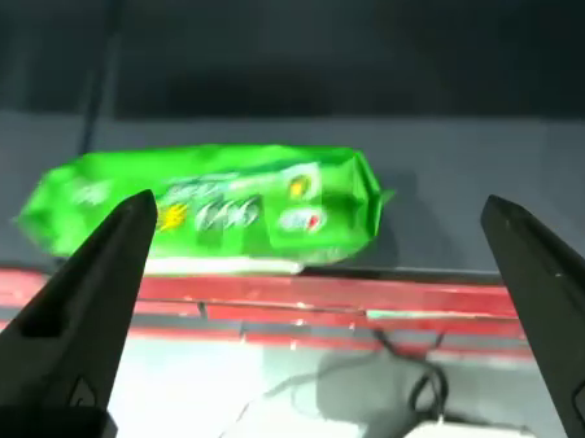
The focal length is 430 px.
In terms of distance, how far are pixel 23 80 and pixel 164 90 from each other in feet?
0.45

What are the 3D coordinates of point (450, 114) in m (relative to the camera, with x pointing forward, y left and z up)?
(0.367, -0.135, 0.089)

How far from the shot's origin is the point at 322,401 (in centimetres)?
118.3

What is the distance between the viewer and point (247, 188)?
25.6 centimetres

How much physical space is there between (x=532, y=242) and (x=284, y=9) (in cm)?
37.2

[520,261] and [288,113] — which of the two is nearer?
[520,261]

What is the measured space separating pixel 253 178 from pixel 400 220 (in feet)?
0.46

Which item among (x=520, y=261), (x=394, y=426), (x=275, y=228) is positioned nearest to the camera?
(x=520, y=261)

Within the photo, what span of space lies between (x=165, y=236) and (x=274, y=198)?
0.222 feet

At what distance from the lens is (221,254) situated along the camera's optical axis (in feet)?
0.81

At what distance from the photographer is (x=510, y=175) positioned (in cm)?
34.8

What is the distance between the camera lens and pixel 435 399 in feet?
3.70

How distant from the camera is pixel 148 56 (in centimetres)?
40.4

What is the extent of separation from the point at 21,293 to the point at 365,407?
1.02 metres

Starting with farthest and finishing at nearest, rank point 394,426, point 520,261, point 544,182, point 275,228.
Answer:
point 394,426 > point 544,182 > point 275,228 > point 520,261

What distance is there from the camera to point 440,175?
1.153ft

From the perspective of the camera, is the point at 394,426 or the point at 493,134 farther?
the point at 394,426

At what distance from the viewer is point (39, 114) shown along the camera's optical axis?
1.288 feet

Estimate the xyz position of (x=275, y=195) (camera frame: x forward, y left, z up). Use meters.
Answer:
(0.253, 0.010, 0.014)

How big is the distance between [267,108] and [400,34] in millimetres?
139

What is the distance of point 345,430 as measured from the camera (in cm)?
116.7

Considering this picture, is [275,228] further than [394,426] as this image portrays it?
No

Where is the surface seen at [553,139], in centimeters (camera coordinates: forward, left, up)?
(35.4, -21.5, 6.6)
